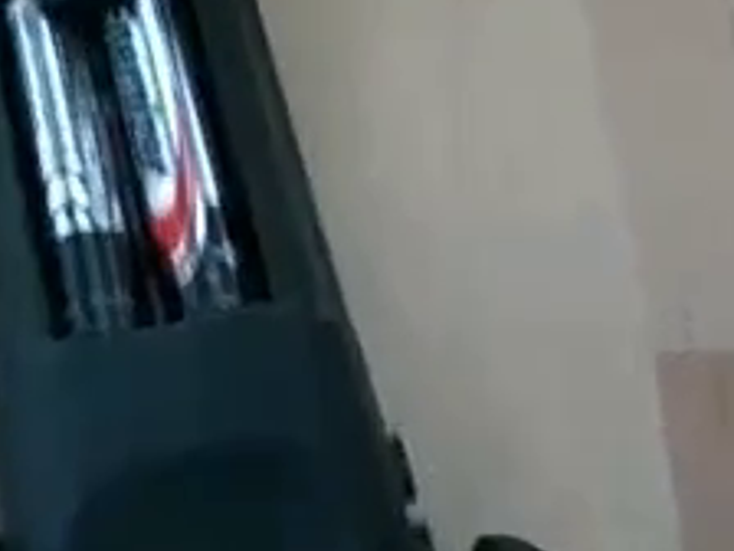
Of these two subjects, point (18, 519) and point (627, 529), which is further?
point (627, 529)

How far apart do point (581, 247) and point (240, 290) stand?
4.9 cm

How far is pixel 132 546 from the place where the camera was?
8.7cm

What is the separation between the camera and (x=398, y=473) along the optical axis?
100 mm

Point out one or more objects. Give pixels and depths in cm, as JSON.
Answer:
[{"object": "black remote", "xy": [181, 457], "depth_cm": 9.1}]

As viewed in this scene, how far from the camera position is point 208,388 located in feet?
0.308

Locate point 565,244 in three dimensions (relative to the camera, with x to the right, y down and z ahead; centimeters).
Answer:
(2.2, -0.3, 13.3)

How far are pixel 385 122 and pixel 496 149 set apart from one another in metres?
0.014

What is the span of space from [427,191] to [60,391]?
2.24 inches

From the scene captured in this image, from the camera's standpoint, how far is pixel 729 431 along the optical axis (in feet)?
0.410

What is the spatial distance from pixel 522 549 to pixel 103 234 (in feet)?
0.164

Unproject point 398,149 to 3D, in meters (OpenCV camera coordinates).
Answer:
(0.003, -0.015, 0.136)

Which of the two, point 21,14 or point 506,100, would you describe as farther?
point 506,100

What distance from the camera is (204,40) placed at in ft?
0.369

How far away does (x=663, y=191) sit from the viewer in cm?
13.8

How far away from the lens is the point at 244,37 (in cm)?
11.5

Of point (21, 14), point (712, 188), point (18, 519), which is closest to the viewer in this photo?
point (18, 519)

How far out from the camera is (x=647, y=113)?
0.143 m
